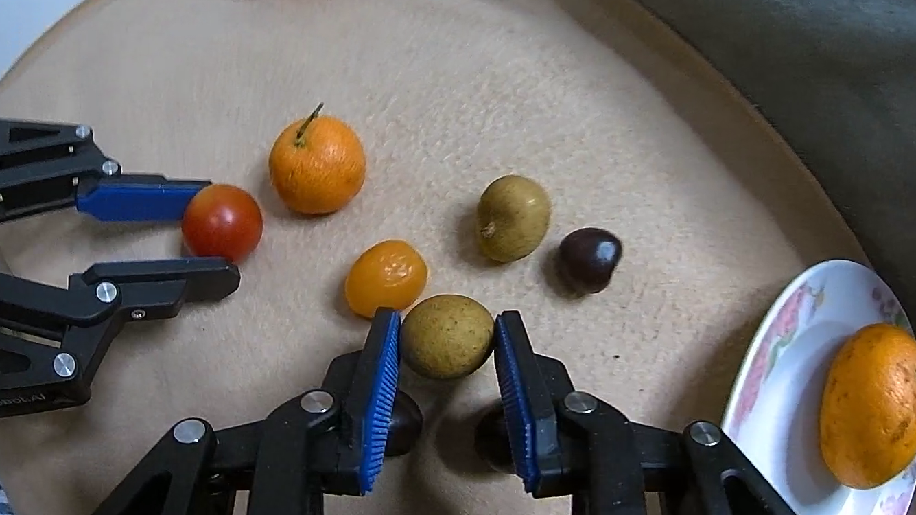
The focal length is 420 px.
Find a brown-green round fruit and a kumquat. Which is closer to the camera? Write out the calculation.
Brown-green round fruit: pixel (447, 345), depth: about 10.8 cm
Kumquat: pixel (384, 276), depth: about 13.0 cm
Depths: 10.8 < 13.0
Closer: brown-green round fruit
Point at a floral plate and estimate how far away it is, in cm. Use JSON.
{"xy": [774, 373], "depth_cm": 11.8}
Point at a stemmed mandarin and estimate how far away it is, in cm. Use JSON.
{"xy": [315, 167], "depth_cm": 14.0}
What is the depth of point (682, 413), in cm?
12.7
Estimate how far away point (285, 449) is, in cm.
6.3
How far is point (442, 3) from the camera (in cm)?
20.9
